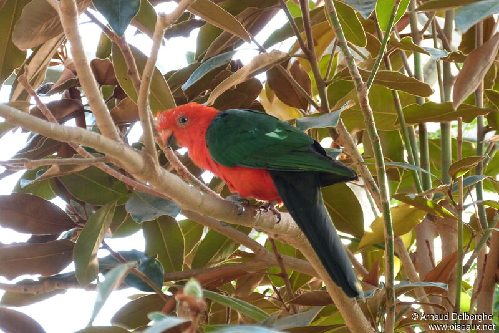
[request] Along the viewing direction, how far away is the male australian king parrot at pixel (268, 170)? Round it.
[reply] 1.21 m
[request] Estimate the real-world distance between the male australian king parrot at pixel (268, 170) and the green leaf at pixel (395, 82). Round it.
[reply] 0.24 m
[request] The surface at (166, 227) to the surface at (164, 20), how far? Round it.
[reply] 0.47 m
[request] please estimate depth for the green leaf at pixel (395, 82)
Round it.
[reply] 1.12 m
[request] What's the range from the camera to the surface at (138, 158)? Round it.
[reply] 0.88 m
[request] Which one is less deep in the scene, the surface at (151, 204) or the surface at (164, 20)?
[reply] the surface at (164, 20)
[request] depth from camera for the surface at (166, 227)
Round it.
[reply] 1.24 m
